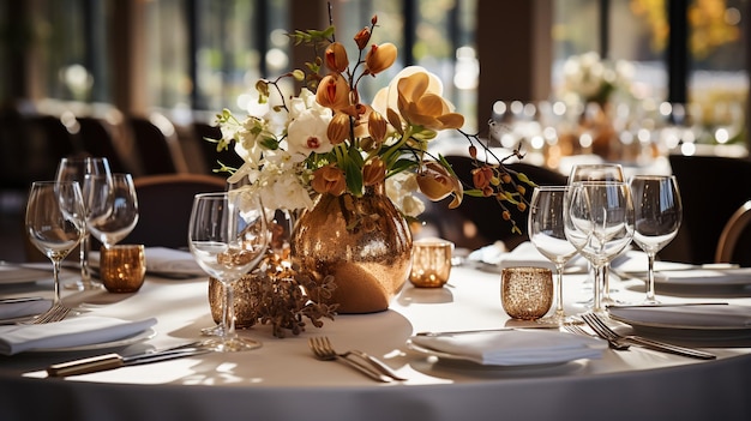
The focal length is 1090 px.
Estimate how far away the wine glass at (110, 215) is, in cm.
208.6
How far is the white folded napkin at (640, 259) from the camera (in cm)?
222.7
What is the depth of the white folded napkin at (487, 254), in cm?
232.0
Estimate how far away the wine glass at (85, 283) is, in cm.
216.8
